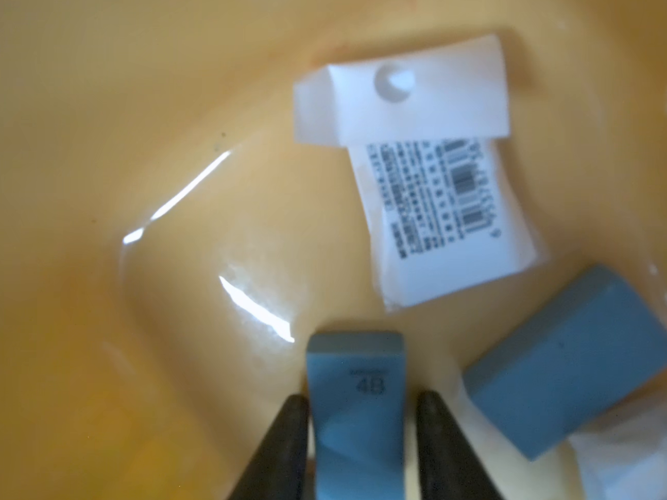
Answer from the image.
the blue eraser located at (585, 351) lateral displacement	0.053m to the right
